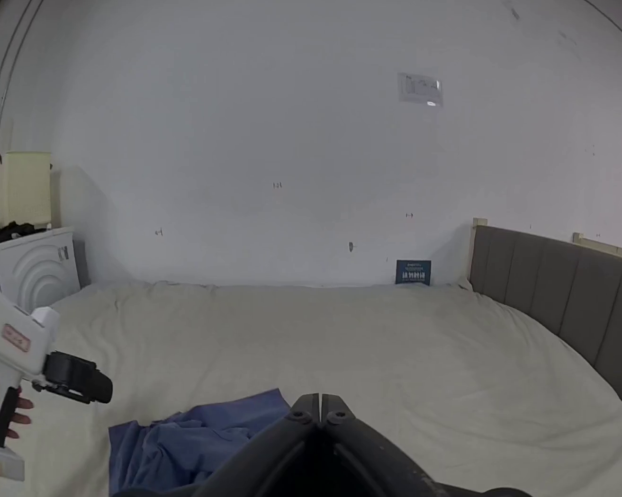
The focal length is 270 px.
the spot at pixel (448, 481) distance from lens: 24.1 cm.
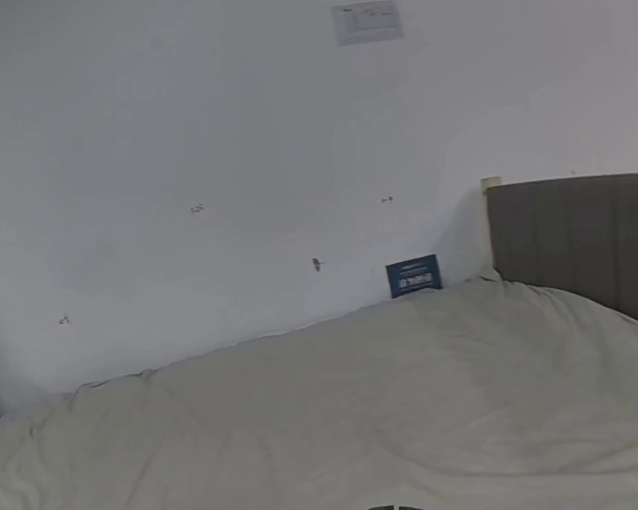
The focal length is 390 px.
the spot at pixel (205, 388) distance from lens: 89.6 cm.
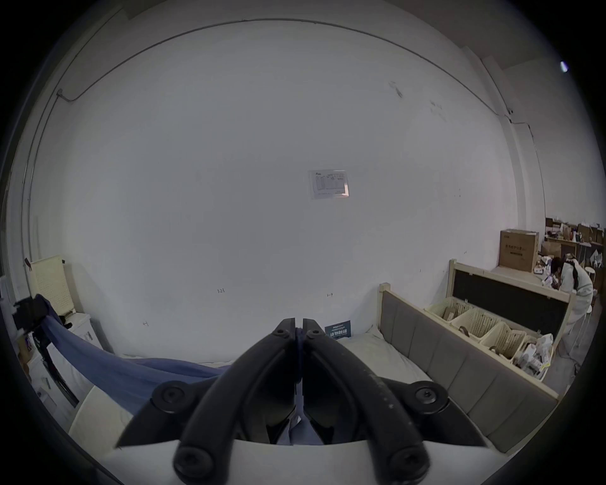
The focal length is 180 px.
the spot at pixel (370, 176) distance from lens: 98.8 cm.
